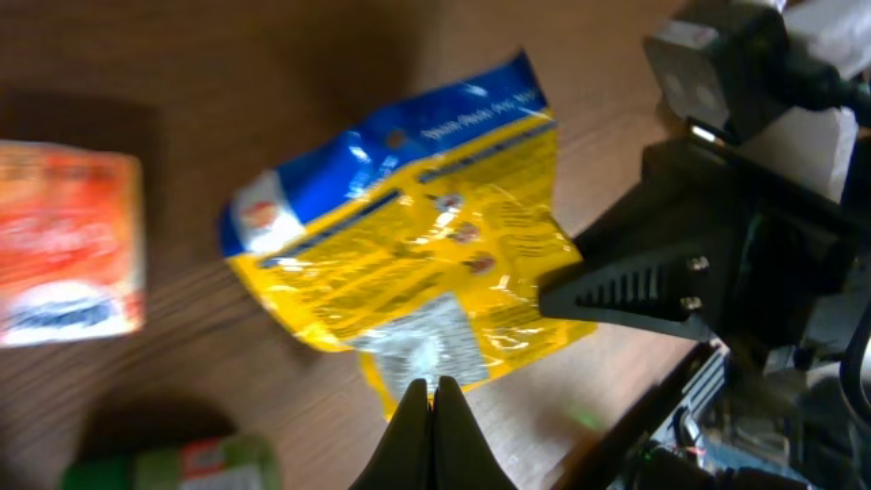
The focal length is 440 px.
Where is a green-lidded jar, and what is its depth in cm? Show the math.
Location: (227, 463)
Edge pixels: (78, 462), (275, 462)
Size in the image = 275 - 78 = 197 px
True size: about 9.3 cm
Depth = focal length * true size / size in the image = 440 * 9.3 / 197 = 20.8 cm
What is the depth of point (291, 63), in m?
0.232
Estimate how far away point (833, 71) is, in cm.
13.7
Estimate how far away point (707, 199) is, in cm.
17.5
